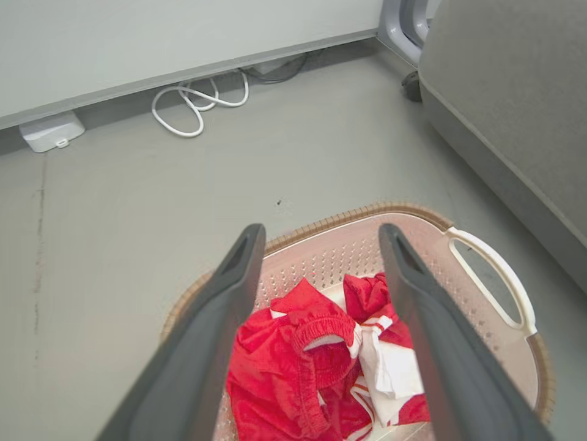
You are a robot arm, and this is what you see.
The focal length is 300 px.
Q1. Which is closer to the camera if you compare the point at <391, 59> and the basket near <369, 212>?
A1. The basket near <369, 212>.

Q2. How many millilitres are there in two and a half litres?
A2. 2500 millilitres

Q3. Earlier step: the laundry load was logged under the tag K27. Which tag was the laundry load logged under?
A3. Tag K27

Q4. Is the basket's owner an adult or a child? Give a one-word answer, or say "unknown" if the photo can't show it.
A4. Unknown

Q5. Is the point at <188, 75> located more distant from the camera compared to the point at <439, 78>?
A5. Yes.

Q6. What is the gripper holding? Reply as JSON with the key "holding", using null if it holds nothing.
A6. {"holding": null}

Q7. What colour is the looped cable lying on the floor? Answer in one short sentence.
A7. The looped cable is white.

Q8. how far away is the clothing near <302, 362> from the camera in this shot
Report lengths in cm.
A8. 27.5 centimetres.

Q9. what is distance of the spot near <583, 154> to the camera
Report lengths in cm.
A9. 27.1 centimetres.

